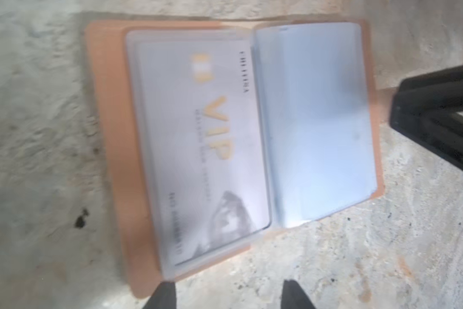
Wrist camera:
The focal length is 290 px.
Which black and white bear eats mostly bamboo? The giant panda
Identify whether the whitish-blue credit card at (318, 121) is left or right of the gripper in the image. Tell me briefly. The whitish-blue credit card at (318, 121)? right.
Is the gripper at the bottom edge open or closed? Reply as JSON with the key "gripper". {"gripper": "open"}
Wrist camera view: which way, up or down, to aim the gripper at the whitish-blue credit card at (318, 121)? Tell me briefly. Shift up.
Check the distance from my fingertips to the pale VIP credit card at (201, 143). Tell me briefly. 2.2 inches, roughly.
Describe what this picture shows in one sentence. An open card holder with a pale VIP card in one of its clear sleeves lies on a worn, stained grey surface, with dark gripper parts at the edges of the view.
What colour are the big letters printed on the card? Gold or yellow
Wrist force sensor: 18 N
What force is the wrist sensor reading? The wrist sensor is reading 18 N.
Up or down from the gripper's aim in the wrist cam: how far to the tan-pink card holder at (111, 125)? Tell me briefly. The tan-pink card holder at (111, 125) is 1.5 inches up.
